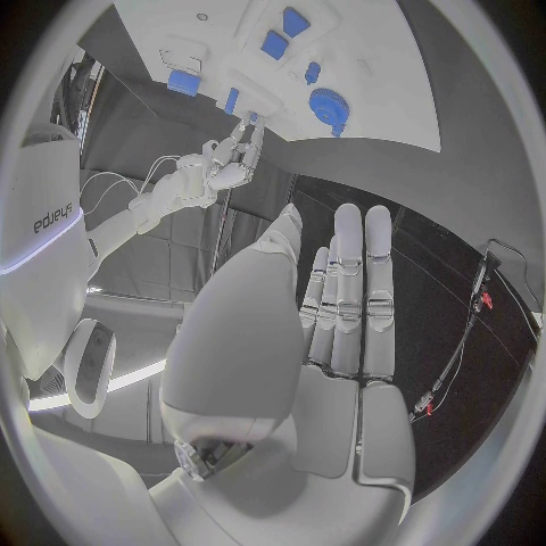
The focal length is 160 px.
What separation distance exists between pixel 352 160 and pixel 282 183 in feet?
2.679

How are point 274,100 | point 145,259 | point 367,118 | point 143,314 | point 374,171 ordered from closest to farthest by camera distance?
point 367,118 < point 274,100 < point 374,171 < point 145,259 < point 143,314

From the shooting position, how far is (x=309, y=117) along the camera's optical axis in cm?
23.2

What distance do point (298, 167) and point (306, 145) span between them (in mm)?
295

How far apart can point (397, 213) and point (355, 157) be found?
0.458m

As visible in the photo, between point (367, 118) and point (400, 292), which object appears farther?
point (400, 292)

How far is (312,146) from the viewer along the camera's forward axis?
36.4cm

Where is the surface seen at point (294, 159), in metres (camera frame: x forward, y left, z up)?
(0.576, -0.076, 0.379)

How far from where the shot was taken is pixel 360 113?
152 millimetres

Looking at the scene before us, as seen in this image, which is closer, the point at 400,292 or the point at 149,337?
the point at 400,292

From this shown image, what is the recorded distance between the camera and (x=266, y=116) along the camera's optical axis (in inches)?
11.08

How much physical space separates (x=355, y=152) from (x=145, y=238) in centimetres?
130.0

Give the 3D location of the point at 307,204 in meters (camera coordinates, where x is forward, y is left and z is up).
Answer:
(0.993, -0.215, 0.376)

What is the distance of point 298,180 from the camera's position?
41.84 inches

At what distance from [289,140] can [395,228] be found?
56.2 cm

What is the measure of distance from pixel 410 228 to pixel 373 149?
1.892ft

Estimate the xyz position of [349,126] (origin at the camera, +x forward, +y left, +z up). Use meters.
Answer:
(0.197, -0.124, 0.197)

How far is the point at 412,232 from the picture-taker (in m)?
0.554

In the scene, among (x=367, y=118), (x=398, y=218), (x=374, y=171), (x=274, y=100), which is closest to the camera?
(x=367, y=118)

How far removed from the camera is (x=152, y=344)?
2.005 metres

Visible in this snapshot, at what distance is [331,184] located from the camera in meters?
0.844

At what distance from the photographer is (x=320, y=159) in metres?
0.434

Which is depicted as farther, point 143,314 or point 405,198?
point 143,314
